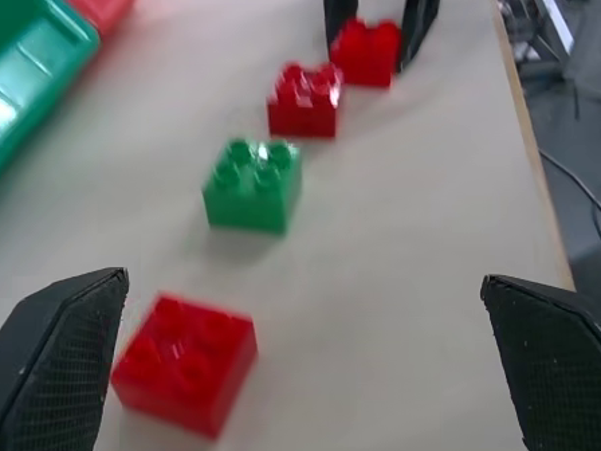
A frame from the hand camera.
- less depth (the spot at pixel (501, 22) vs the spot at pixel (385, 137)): the spot at pixel (385, 137)
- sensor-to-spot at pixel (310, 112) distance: 23.8 centimeters
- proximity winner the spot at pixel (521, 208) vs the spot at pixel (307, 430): the spot at pixel (307, 430)
